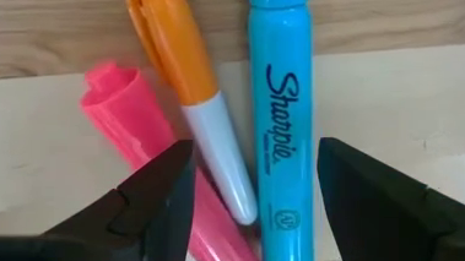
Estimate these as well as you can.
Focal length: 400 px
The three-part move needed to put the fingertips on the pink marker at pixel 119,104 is 3.8cm left, 1.6cm up and 0.1cm forward.
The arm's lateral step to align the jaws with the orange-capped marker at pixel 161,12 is 2.6cm left.
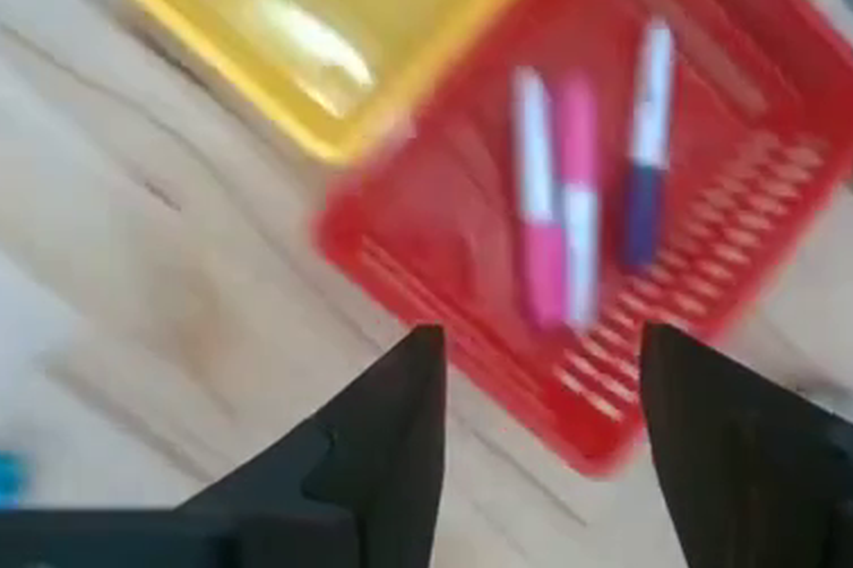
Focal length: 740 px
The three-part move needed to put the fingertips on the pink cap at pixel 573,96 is 2.4cm right, 0.6cm up and 16.1cm forward.
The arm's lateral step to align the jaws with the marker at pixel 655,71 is 5.3cm right.
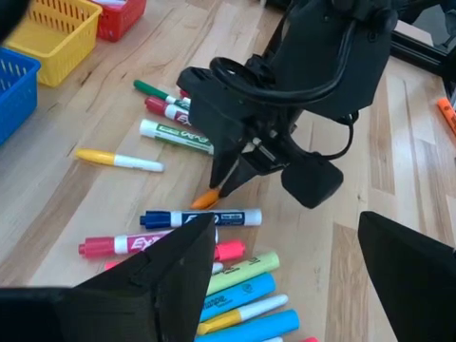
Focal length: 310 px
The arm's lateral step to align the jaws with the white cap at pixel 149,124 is 14.0cm left.
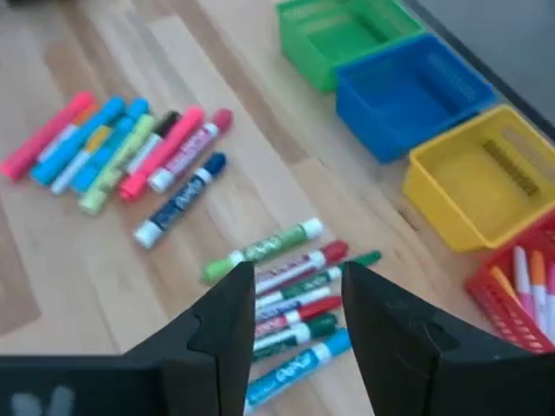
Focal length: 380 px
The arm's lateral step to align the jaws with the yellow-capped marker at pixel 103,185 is 15.9cm left.
